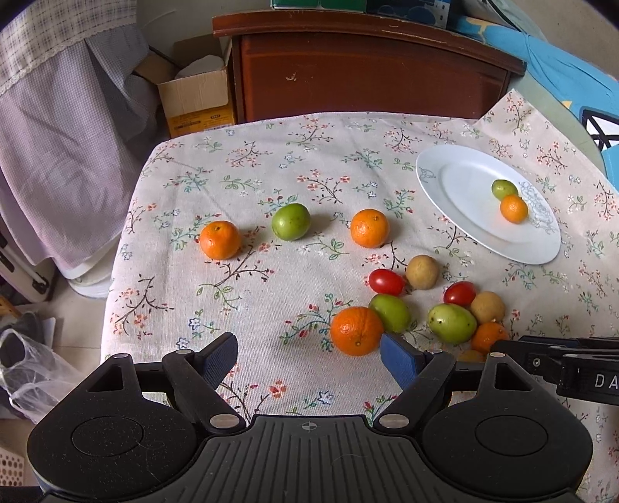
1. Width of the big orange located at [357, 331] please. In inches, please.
1.3
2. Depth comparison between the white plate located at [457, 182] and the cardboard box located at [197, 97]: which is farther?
cardboard box
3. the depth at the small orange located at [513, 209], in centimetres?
25.3
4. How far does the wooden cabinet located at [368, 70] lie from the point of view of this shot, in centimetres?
32.5
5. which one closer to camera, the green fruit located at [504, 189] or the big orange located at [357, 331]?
big orange
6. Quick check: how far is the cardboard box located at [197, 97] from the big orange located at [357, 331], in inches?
18.5
